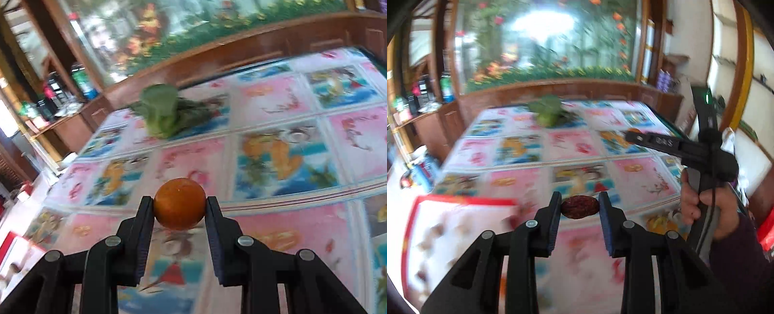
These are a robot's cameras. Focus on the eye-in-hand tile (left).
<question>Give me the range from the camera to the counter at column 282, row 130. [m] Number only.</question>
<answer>0.284</answer>
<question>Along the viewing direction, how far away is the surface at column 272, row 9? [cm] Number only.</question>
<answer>88.4</answer>
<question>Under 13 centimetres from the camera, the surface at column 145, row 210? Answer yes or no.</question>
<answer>yes</answer>
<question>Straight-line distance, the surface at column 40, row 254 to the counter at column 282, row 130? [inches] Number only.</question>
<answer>18.0</answer>
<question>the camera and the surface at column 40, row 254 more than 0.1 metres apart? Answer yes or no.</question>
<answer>yes</answer>
